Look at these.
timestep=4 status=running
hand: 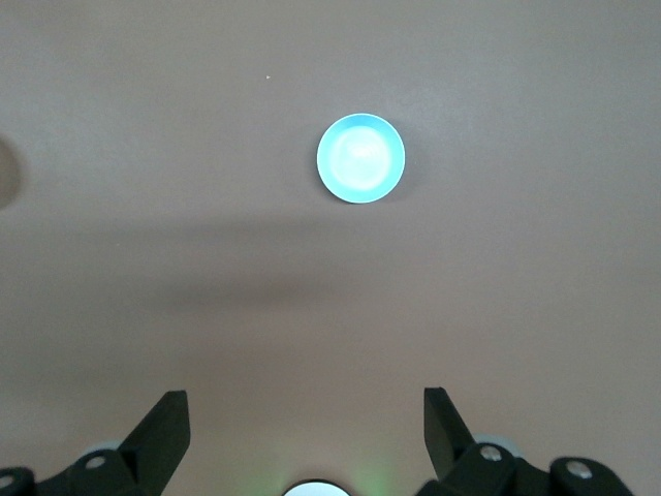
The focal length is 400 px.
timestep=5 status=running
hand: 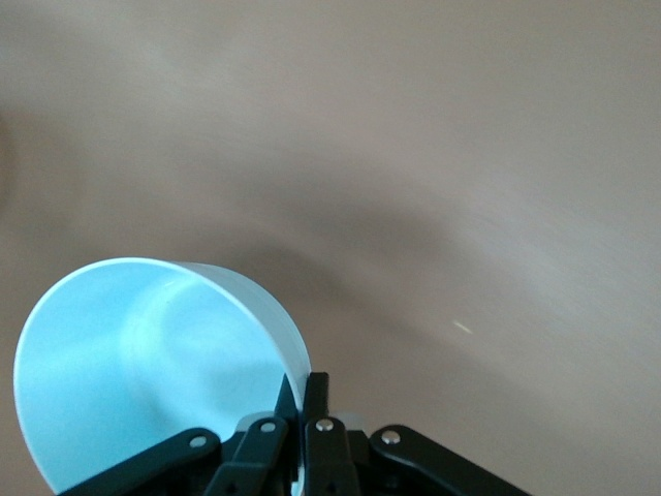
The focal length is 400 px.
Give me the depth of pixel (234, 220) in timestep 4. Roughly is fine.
61 centimetres
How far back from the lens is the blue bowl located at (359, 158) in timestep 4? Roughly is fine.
58 centimetres
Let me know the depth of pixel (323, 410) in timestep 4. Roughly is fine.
67 centimetres
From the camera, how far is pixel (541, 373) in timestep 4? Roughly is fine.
64 centimetres
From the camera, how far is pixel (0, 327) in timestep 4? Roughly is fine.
66 centimetres
